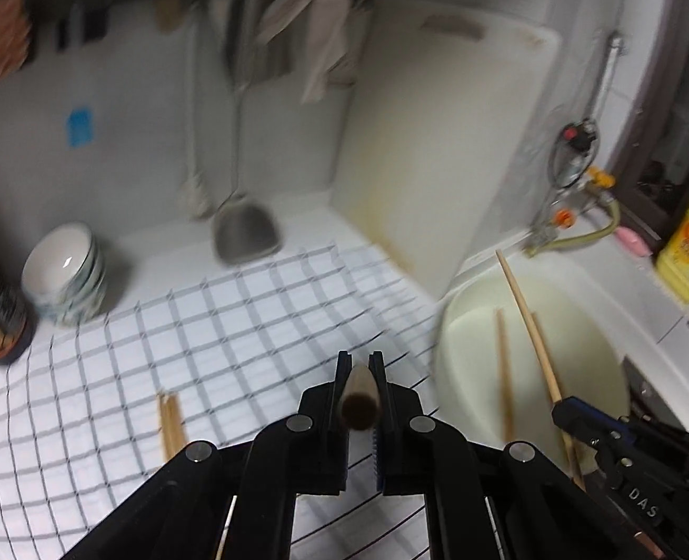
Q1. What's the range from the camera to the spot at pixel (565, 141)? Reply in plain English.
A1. Looking through the camera, the spot at pixel (565, 141) is about 42.7 cm away.

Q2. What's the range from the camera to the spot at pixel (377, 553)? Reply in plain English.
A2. Looking through the camera, the spot at pixel (377, 553) is about 21.4 cm away.

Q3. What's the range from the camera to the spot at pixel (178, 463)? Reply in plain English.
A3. Looking through the camera, the spot at pixel (178, 463) is about 6.0 cm away.

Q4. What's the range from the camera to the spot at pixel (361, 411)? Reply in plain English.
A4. Looking through the camera, the spot at pixel (361, 411) is about 8.6 cm away.

